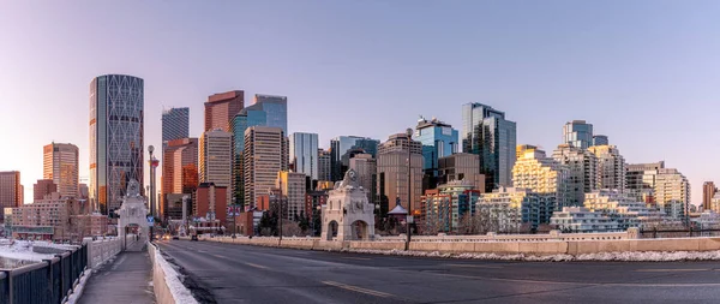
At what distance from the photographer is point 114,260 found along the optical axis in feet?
125

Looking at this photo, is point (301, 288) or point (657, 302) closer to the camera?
point (657, 302)

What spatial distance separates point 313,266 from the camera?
2683 centimetres

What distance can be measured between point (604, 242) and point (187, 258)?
2374 cm

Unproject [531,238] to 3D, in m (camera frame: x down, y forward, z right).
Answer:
(6.41, 47.19, 12.68)

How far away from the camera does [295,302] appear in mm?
13805

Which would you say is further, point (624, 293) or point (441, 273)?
point (441, 273)

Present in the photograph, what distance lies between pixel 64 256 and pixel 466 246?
66.9ft

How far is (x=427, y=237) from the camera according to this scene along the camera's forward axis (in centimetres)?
5872

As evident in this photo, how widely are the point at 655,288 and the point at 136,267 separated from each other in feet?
78.9

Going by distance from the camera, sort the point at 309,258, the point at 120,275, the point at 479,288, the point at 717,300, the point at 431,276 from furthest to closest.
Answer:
the point at 309,258 > the point at 120,275 > the point at 431,276 > the point at 479,288 > the point at 717,300

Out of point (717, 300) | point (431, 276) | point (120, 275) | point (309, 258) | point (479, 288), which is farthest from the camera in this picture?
point (309, 258)

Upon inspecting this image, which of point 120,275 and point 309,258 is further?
point 309,258

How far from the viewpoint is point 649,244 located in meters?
21.8

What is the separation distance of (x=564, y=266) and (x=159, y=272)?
12902 mm

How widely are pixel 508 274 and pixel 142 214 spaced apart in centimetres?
5649

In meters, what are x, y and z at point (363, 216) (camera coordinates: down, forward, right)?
(5.38, 52.84, 0.25)

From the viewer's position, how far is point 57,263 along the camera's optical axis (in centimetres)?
1354

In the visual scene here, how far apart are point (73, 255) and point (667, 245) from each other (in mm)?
18886

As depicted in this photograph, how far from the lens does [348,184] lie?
5288 cm

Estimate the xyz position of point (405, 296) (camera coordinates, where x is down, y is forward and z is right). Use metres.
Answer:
(3.19, 14.11, 1.00)

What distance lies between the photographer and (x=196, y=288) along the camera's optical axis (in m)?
17.2

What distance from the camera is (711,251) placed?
19625mm
